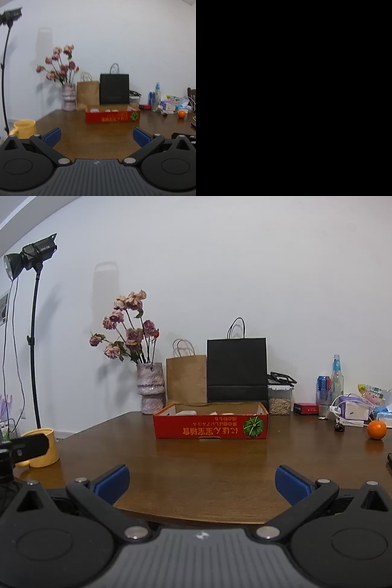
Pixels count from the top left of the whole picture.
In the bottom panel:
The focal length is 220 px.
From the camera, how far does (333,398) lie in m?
0.842

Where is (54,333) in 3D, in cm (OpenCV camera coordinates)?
(-97.0, -42.7, 128.7)

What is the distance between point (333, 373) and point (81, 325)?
4.626ft

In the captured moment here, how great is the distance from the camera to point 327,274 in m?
0.856

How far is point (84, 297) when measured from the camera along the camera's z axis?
119.9cm

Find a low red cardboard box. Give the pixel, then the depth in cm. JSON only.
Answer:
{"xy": [211, 426], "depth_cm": 61.6}

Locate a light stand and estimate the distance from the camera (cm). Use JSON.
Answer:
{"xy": [33, 332], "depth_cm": 92.0}

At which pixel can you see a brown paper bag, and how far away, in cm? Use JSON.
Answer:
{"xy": [186, 380], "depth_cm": 102.4}

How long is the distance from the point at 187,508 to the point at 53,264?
1844mm

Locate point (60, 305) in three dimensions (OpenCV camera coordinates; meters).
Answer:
(-0.922, -0.612, 1.255)

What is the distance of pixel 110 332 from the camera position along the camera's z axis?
3.799ft

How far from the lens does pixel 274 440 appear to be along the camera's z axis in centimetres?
58.4

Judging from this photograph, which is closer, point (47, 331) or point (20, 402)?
point (47, 331)

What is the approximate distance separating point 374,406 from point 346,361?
1.011 ft

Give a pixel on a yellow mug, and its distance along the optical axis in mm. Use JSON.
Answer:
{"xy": [53, 451], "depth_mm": 460}

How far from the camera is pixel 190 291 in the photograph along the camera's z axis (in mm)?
1039

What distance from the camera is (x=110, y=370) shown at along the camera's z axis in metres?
1.195

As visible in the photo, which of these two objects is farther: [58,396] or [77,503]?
[58,396]

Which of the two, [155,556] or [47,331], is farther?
[47,331]

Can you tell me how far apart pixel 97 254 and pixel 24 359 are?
99.0cm

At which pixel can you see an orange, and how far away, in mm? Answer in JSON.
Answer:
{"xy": [377, 430], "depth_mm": 482}

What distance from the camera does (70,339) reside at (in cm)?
125.2

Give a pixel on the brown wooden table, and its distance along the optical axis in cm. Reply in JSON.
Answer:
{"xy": [203, 467], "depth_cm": 44.0}
